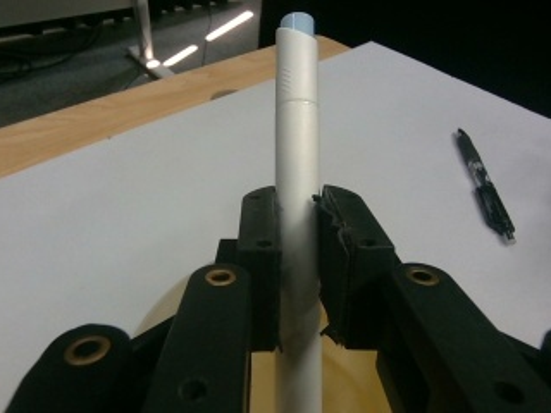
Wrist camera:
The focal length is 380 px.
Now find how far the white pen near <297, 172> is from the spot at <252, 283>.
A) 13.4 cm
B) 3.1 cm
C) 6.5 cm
B)
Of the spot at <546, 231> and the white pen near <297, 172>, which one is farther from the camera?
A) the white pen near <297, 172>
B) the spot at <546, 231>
B)
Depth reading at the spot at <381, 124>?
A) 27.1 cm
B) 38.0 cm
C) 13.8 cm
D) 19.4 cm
B)
